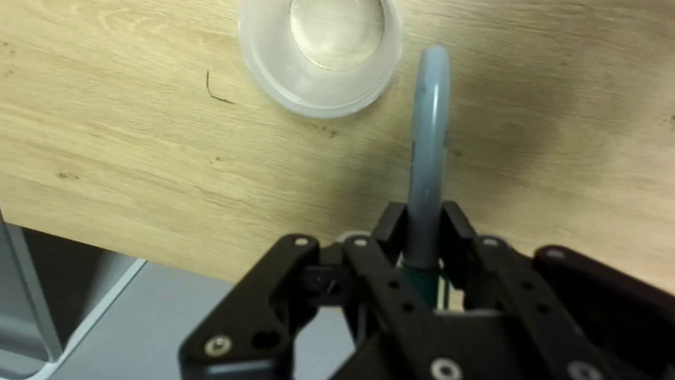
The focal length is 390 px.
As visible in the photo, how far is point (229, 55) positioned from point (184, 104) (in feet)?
0.236

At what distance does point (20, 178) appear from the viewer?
0.464m

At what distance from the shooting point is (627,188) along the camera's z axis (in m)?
0.362

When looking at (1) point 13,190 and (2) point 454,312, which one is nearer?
(2) point 454,312

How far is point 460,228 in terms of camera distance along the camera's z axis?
0.141 meters

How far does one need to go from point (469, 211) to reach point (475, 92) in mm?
125

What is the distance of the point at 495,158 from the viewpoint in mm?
366

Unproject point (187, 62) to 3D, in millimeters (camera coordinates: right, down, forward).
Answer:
(-142, -120, 359)

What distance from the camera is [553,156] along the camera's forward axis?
35.7 centimetres

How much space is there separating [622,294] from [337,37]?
28.7cm

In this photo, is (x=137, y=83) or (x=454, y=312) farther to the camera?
(x=137, y=83)

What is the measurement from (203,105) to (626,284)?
363 mm

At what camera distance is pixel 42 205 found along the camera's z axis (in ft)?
1.586

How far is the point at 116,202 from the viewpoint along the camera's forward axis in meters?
0.463

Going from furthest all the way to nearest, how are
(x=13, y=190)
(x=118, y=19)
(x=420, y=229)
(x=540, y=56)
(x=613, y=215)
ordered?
(x=13, y=190)
(x=613, y=215)
(x=118, y=19)
(x=540, y=56)
(x=420, y=229)

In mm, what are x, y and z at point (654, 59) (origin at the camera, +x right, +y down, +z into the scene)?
(247, -104, 305)

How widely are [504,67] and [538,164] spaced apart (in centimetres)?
10.0

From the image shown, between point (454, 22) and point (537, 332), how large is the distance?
11.41 inches

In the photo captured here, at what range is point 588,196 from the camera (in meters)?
0.372

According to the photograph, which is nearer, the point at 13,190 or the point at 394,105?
the point at 394,105

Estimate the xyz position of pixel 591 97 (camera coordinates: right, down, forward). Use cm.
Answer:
(21.1, -7.9, 32.6)

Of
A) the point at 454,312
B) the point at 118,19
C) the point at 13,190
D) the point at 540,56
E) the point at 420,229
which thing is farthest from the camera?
the point at 13,190

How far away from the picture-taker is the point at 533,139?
0.351 m
